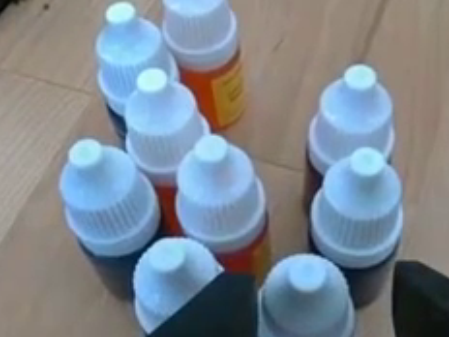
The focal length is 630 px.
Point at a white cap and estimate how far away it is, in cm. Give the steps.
Pixel: (105, 186)
Edges: (68, 226), (137, 173)
Apparent size = sqrt((137 - 68)**2 + (226 - 173)**2) = 87 px
Actual size ~ 1.7 cm
Depth = focal length * actual size / apparent size = 630 * 1.7 / 87 = 12.3 cm
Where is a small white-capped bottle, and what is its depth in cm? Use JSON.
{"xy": [355, 210], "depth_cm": 11.2}
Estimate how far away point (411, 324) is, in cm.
9.6
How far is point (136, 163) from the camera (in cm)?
12.4
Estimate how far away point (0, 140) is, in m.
0.170
